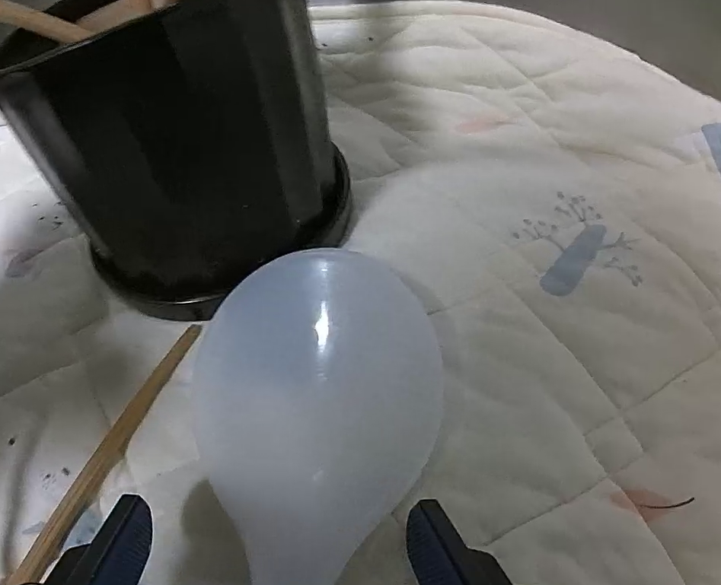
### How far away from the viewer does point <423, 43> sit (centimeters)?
22cm

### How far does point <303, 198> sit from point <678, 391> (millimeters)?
149mm

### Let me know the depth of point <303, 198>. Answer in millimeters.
156mm

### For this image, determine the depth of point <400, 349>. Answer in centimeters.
14cm

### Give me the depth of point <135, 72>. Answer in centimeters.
9cm

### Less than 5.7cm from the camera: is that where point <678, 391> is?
No

